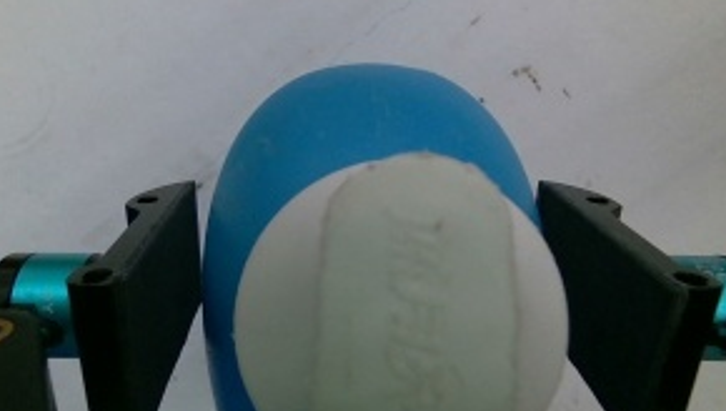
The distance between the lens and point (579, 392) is 24.5 centimeters.
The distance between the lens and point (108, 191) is 23.5 centimeters.
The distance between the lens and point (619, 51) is 25.2 centimeters.
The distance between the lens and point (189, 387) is 23.4 centimeters.
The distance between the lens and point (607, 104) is 25.1 centimeters.
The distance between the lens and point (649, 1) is 25.4 centimeters.
